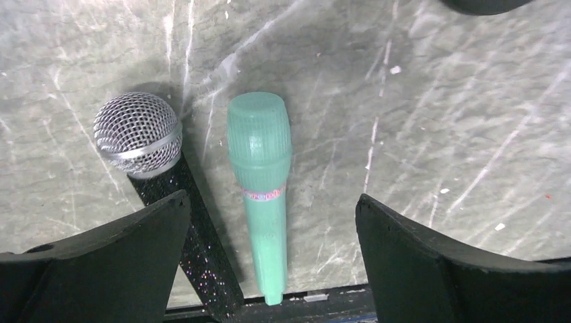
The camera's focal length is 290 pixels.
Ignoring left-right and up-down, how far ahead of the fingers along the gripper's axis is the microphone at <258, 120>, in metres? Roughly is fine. 0.05 metres.
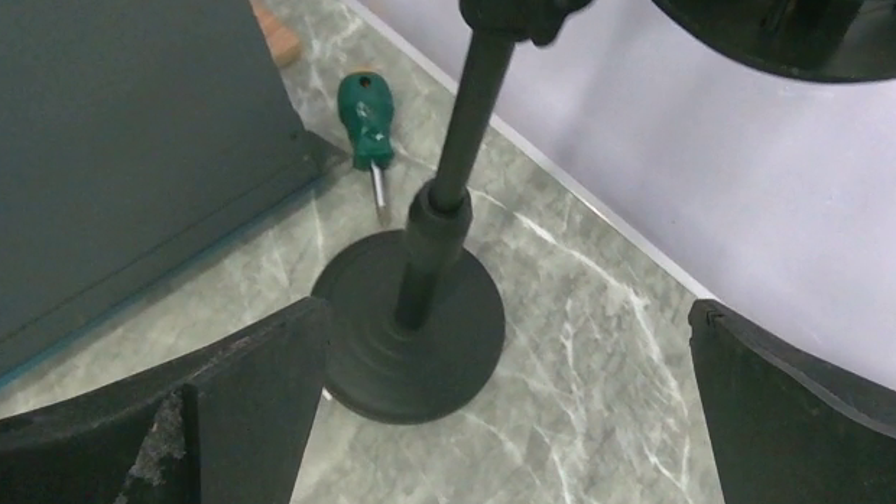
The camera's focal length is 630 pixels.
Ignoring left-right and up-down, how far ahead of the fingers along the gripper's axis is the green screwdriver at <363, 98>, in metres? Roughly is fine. 0.22 metres.
